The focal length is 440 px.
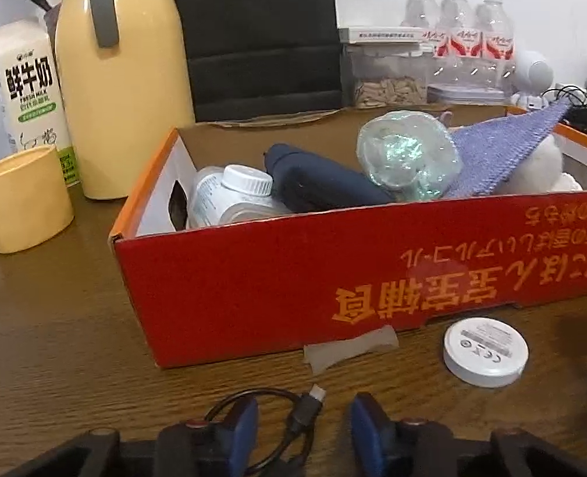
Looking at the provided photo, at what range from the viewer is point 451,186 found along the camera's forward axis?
8.87 inches

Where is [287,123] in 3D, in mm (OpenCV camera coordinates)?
(-5, -102, 376)

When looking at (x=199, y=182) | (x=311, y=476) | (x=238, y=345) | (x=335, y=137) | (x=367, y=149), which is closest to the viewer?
(x=311, y=476)

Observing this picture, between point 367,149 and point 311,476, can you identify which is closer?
point 311,476

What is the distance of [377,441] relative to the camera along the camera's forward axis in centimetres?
9.9

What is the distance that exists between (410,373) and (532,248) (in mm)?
87

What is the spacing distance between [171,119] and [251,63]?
0.529ft

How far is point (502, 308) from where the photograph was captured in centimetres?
21.4

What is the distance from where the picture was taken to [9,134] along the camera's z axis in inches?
18.24

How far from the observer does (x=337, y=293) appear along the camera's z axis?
0.616 feet

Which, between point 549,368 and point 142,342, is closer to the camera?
point 549,368

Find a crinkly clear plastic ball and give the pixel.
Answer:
(407, 154)

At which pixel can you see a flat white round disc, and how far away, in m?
[486, 352], 0.177 m

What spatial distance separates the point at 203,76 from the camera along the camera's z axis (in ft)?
1.74

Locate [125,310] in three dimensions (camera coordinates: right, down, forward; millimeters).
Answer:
(-103, 41, 249)

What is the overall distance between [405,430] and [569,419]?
106 mm

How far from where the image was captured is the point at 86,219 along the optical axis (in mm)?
397

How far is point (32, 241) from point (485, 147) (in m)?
0.38

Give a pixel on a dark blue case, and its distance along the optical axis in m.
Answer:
[326,183], 0.198 m

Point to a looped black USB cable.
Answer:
(278,455)

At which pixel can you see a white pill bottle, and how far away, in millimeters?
(232, 194), 238 millimeters

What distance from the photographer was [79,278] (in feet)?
0.96
